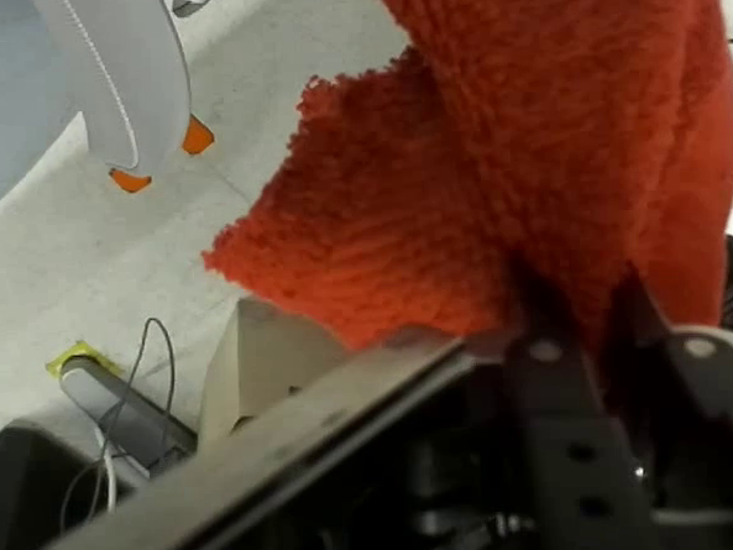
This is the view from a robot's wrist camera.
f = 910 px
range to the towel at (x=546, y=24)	15.1 centimeters
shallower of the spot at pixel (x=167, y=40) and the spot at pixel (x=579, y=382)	the spot at pixel (x=579, y=382)
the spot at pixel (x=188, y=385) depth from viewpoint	152.6 centimeters
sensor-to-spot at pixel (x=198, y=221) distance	136.2 centimeters
